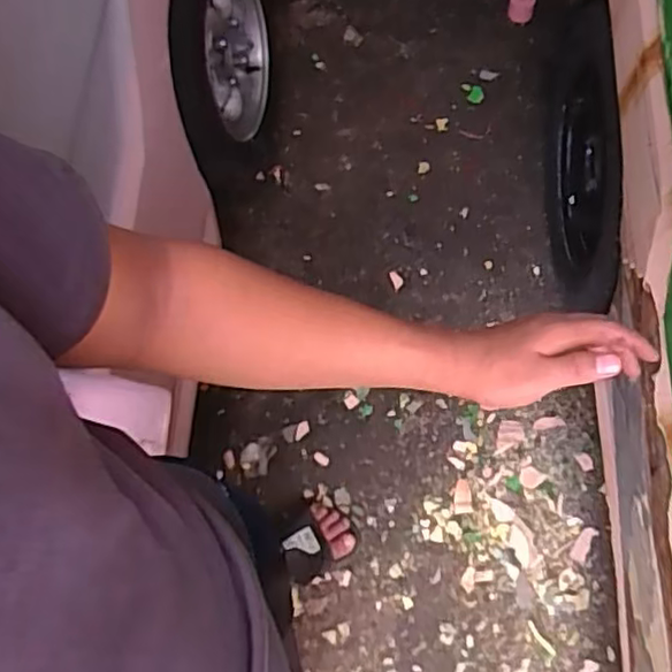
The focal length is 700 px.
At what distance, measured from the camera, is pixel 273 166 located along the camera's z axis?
1489 millimetres

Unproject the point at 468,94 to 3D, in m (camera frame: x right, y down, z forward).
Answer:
(0.291, -0.527, 1.436)

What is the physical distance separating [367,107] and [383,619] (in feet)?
3.233

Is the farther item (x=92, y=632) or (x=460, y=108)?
(x=460, y=108)

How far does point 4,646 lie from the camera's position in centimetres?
24.7

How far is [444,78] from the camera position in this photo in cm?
146.6

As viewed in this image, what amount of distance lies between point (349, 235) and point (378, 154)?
0.189 meters

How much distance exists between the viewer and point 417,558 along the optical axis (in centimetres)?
130.4

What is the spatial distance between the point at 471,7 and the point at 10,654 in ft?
5.224

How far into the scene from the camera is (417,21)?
1.505 metres

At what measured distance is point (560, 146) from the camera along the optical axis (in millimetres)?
1286

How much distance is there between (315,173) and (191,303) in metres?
1.095

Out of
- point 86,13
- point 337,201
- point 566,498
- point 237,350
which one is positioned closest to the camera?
point 237,350

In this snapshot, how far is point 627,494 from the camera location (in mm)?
838

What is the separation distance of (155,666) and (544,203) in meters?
1.209

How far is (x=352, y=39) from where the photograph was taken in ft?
5.015

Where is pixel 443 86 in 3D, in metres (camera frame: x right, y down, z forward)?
(0.239, -0.553, 1.460)

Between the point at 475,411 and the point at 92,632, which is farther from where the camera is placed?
the point at 475,411

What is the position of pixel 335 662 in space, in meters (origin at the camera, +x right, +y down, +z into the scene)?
(0.012, 0.516, 1.272)

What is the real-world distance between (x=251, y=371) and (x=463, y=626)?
94.9cm

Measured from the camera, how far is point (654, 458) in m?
0.745

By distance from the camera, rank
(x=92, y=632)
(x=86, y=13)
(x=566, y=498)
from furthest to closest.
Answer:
(x=566, y=498) > (x=86, y=13) > (x=92, y=632)

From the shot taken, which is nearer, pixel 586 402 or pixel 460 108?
pixel 586 402
